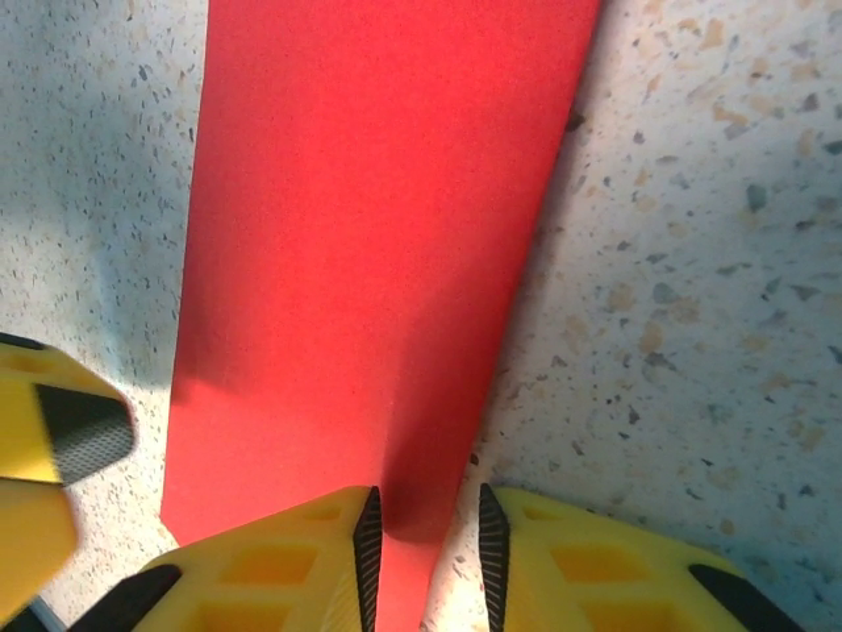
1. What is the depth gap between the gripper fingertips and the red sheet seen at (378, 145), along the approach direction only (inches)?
1.3 inches
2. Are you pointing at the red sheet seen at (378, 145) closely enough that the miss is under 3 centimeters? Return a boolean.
False
